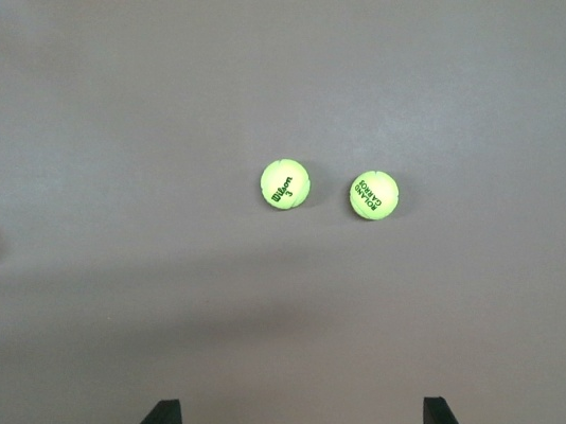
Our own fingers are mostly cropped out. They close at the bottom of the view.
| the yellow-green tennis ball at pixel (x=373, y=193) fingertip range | 0.42m |
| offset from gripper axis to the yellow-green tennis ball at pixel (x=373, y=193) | 0.07m to the right; 0.10m up |
